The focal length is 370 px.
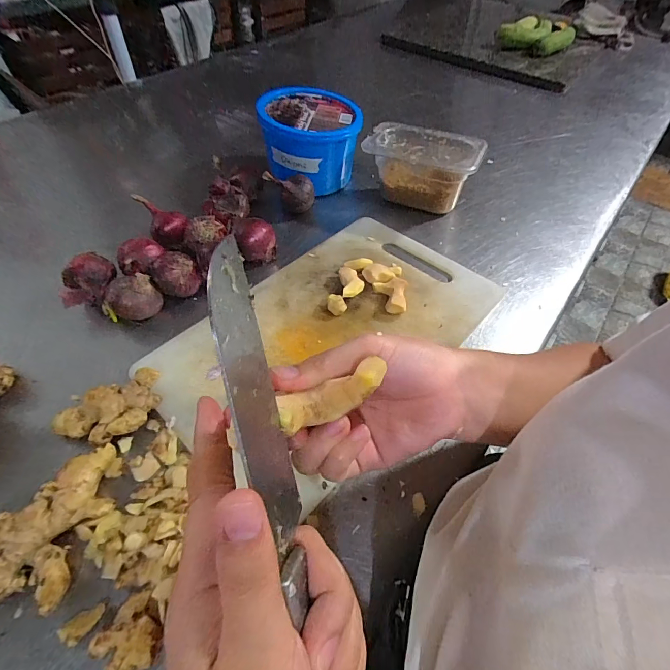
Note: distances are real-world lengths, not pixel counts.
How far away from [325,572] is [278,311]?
35.3 centimetres

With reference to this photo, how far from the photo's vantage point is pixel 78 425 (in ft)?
1.22

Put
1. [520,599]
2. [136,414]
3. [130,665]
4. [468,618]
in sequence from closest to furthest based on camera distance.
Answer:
[520,599], [468,618], [130,665], [136,414]

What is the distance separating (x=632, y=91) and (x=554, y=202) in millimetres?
714

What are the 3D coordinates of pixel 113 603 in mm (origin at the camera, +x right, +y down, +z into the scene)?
(-169, 205, 304)

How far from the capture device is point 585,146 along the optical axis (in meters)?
0.75

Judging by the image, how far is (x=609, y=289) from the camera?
5.798 ft

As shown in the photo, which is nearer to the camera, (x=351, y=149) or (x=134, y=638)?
(x=134, y=638)

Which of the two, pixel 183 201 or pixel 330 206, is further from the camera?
pixel 183 201

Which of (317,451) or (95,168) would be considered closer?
(317,451)

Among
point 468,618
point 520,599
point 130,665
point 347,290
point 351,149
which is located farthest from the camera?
point 351,149

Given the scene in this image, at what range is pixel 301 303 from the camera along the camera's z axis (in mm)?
480

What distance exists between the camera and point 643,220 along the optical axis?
7.145 feet

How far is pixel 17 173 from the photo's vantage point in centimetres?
137.6

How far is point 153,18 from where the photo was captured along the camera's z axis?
55.32 inches

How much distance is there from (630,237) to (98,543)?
8.845 feet

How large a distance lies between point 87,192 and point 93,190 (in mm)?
24

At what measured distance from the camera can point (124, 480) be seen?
1.165 ft

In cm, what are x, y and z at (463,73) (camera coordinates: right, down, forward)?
(37.1, -75.0, 102.5)

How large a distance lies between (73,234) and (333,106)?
1473 mm

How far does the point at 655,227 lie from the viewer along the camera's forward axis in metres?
2.13

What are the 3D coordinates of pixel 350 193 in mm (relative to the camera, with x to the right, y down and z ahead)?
(30, -254, 657)

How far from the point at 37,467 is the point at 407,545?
0.35m
